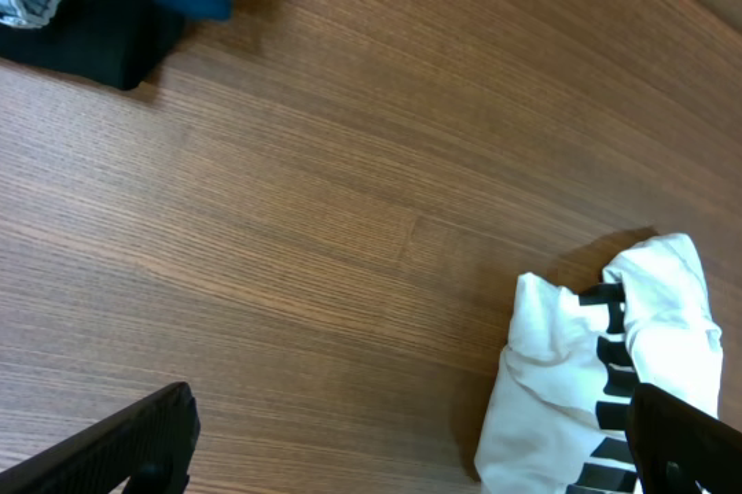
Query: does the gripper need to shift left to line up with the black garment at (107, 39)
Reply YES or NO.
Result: YES.
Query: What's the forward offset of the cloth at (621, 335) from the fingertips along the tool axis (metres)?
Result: Approx. 0.210 metres.
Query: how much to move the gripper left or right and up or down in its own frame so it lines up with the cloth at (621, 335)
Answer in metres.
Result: 0.160 metres to the right, 0.141 metres down.
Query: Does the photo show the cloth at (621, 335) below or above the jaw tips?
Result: Above.
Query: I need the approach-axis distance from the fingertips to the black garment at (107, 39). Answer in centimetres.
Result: Approx. 19.9 centimetres.
